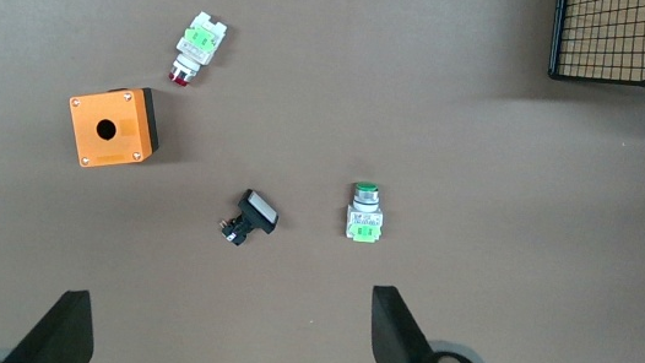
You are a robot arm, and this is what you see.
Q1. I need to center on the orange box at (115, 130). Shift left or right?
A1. Left, as far as I can tell.

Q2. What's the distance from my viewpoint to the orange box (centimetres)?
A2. Somewhere near 52.2 cm.

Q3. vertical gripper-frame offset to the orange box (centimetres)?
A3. The orange box is 1.7 cm up.

